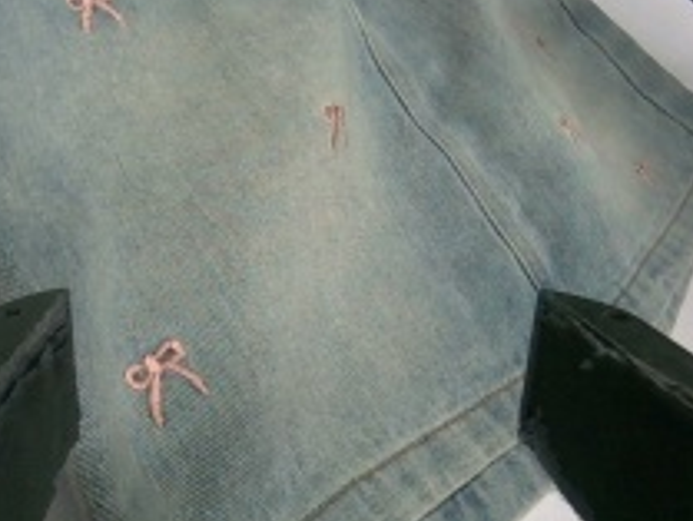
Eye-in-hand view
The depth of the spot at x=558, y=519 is 8.5 inches.
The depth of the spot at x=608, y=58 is 15.7 inches.
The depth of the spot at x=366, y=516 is 7.1 inches.
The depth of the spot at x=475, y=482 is 8.1 inches.
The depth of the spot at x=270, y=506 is 6.4 inches.
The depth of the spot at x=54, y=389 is 3.4 inches.
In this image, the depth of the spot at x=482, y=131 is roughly 11.3 inches.
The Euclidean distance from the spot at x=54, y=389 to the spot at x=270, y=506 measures 3.4 inches.
